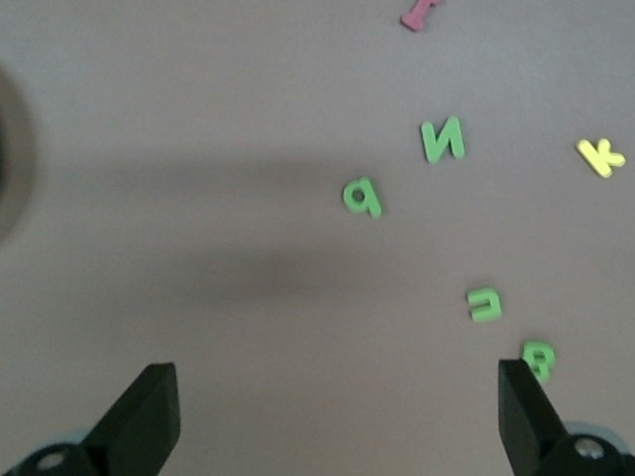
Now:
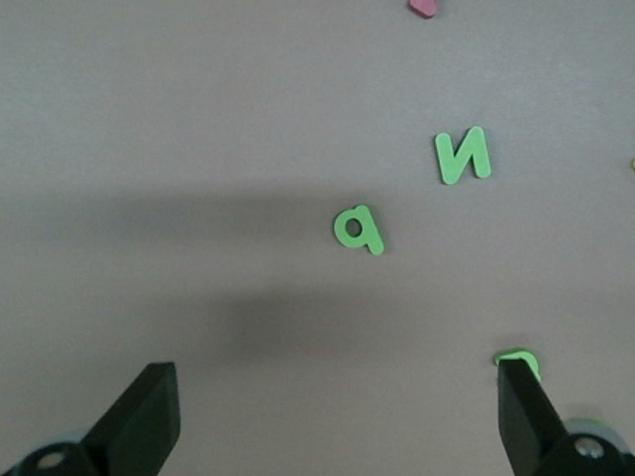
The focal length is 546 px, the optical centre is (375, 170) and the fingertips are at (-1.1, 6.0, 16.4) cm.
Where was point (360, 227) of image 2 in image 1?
[363, 196]
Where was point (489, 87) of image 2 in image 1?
[464, 86]
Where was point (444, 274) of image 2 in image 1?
[428, 232]
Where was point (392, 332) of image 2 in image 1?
[387, 277]
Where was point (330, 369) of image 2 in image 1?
[338, 307]
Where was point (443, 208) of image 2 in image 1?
[427, 181]
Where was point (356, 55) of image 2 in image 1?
[359, 60]
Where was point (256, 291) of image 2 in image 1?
[279, 244]
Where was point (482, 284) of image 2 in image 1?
[458, 240]
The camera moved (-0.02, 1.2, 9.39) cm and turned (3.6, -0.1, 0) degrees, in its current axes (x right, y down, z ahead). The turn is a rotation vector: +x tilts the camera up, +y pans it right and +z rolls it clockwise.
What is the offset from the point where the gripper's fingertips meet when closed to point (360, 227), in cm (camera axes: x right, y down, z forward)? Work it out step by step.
Same point in image 1: (363, 196)
Lens distortion: small
Corrected for the turn = (363, 196) rotated by (-3.6, 0.1, 0) degrees = (364, 231)
Disparity in x = 364 - 360 = 4 px, too small to triangulate
Depth by eye ≈ 33.6 cm
Right of the camera = (x - centre x) · depth / focal length = (360 - 375) · 33.6 / 546 = -0.9 cm
Down from the camera = (y - centre y) · depth / focal length = (227 - 170) · 33.6 / 546 = 3.5 cm
From the fingertips = (right, down, depth) - fingertips = (-0.9, 3.5, 33.6) - (-1.1, 6.0, 16.4) = (0.2, -2.5, 17.2) cm
Is that point where the fingertips would close? no
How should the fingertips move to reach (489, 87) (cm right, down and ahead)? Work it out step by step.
Same point in image 1: (464, 86)
Lens distortion: small
Corrected for the turn = (464, 86) rotated by (-3.6, 0.1, 0) degrees = (464, 121)
Disparity in y = 121 - 87 = 34 px
Pixels from centre = 121 - 170 = -49 px
Depth = (focal length · move down - pixels from centre · move ahead) / disparity = (546 · 1.2 - (-49) · 9.39) / 34 = (655.2 - (-460.11)) / 34 = 1115.31 / 34 = 32.8 cm
Right of the camera = (x - centre x) · depth / focal length = (489 - 375) · 32.8 / 546 = 6.8 cm
Down from the camera = (y - centre y) · depth / focal length = (87 - 170) · 32.8 / 546 = -5.0 cm
From the fingertips = (right, down, depth) - fingertips = (6.8, -5.0, 32.8) - (-1.1, 6.0, 16.4) = (7.9, -11.0, 16.4) cm
Is that point where the fingertips would close? no
